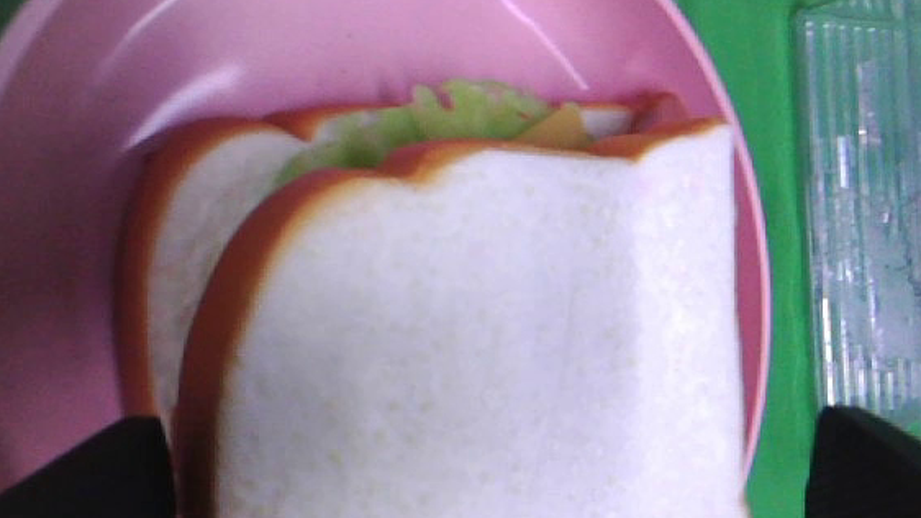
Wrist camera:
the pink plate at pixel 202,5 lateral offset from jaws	left 2.2 inches
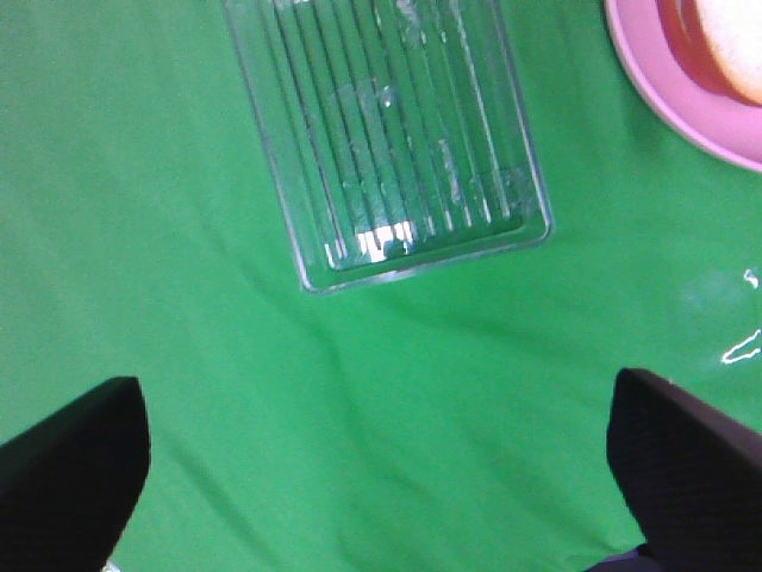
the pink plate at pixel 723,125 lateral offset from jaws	right 7.1 inches
